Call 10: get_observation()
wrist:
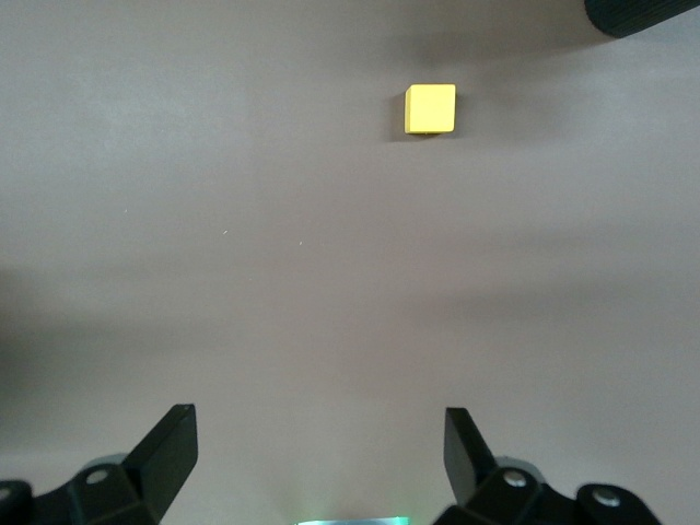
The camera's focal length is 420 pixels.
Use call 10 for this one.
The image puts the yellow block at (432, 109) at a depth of 0.471 m.
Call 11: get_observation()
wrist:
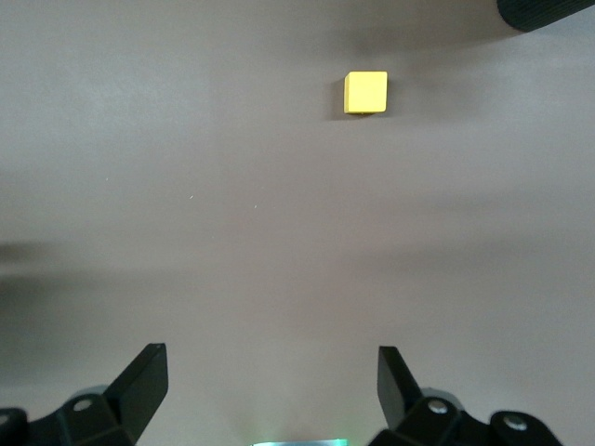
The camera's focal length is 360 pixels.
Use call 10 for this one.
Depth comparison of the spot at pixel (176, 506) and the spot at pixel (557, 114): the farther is the spot at pixel (176, 506).
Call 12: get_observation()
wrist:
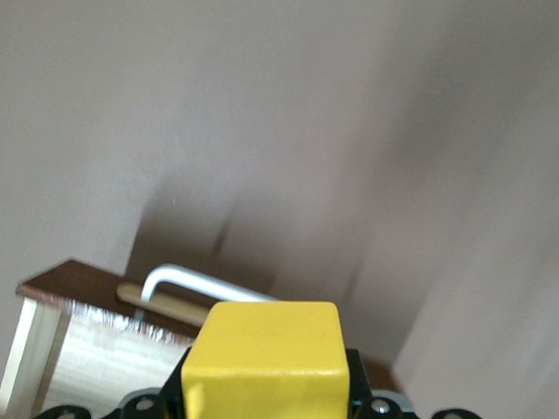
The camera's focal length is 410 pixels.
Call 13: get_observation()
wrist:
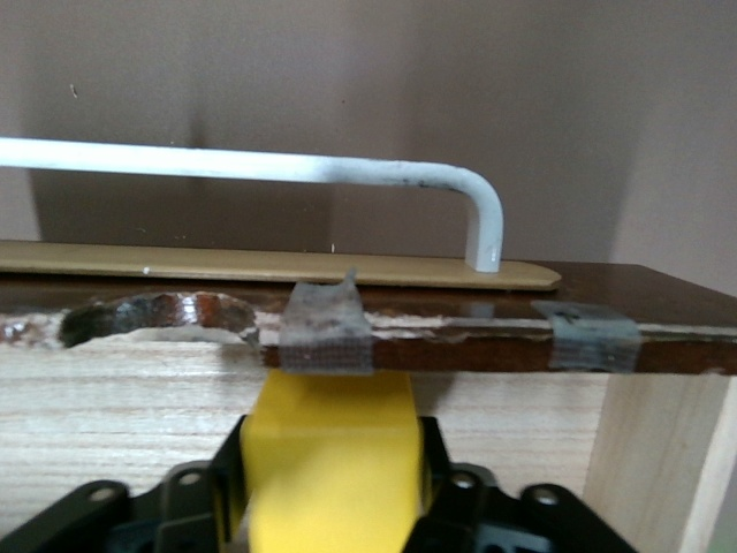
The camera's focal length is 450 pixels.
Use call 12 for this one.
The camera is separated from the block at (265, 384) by 0.120 m.
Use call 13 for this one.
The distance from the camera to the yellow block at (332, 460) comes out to 0.122 m.
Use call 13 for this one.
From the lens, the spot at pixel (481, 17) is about 0.245 m away.
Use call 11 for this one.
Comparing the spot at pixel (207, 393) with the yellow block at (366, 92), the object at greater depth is the spot at pixel (207, 393).
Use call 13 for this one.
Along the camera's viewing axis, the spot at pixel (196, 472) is 0.118 m out.
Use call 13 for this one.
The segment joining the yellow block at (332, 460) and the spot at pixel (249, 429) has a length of 0.024 m.
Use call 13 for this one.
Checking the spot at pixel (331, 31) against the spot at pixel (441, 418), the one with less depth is the spot at pixel (441, 418).
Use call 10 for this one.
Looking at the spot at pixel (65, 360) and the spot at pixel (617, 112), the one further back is the spot at pixel (65, 360).
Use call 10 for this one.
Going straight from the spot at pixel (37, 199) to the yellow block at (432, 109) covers 0.512 m.
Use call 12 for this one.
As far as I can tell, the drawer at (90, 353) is 0.399 m from the camera.
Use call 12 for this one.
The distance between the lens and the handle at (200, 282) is 0.347 m.
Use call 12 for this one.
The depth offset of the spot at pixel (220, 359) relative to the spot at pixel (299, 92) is -0.331 m.
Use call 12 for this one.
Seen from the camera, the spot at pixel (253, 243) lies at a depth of 0.492 m.
